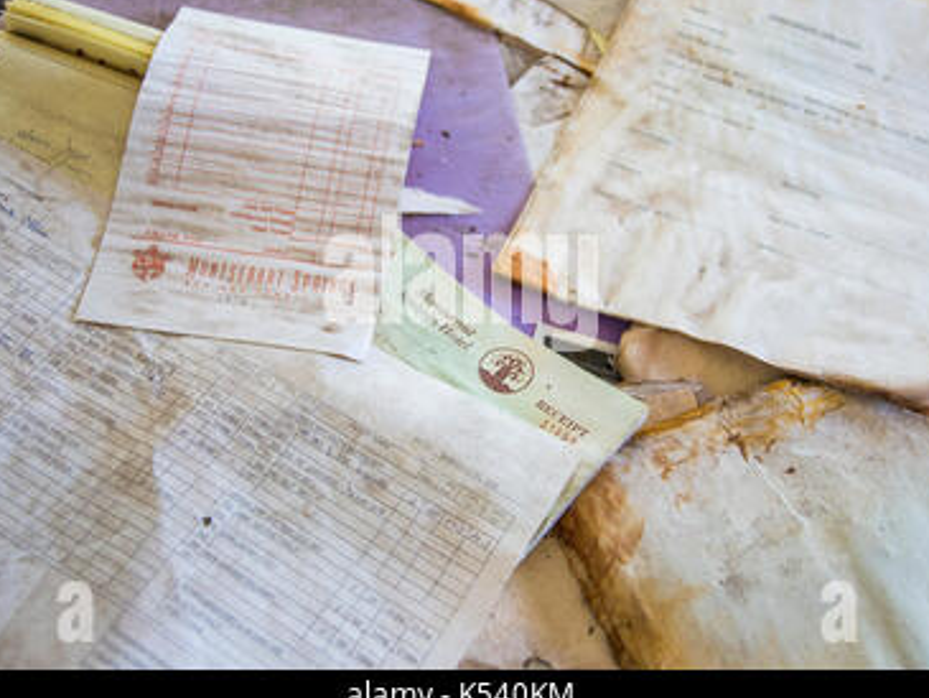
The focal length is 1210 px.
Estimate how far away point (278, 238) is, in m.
0.528
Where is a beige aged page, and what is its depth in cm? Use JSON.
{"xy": [777, 166], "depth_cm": 56.1}
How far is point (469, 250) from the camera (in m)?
0.553
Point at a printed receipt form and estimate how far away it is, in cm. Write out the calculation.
Location: (258, 184)
Opposite edges: (176, 332), (342, 36)
Span in pixels = √((342 − 176)² + (332 − 36)²) = 339 px
Real span ≈ 14.9 cm
Depth = focal length × real span ÷ span in pixels = 1210 × 14.9 ÷ 339 = 53.2 cm
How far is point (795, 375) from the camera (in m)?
0.525
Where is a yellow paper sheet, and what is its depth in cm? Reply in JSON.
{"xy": [47, 105], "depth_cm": 55.1}
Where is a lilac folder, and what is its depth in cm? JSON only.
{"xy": [444, 121], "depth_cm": 58.8}
